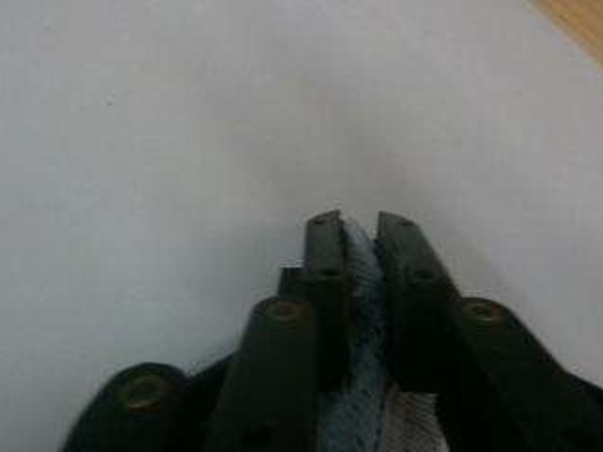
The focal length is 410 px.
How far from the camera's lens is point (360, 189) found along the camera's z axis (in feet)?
0.413

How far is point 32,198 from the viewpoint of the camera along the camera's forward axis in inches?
4.59

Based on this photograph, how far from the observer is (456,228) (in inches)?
4.89

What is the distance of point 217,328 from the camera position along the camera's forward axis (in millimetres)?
110

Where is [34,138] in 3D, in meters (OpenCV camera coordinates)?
(-0.078, -0.026, 0.122)

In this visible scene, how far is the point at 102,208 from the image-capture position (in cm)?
11.7

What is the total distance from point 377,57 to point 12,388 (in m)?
0.144

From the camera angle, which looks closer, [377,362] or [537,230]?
[377,362]

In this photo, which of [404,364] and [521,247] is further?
[521,247]

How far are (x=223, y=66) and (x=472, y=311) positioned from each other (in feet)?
0.358

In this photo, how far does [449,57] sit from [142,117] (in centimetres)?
10.7

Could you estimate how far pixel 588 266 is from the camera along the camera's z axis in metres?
0.124

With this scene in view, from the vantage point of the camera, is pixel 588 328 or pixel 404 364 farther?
pixel 588 328

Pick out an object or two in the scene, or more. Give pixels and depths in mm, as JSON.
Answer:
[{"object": "garment", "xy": [362, 255], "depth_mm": 92}]

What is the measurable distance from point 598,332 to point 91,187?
154mm

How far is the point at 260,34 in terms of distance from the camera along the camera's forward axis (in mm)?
141

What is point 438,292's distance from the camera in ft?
0.239

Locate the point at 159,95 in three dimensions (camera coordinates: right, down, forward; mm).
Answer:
(-45, -41, 130)
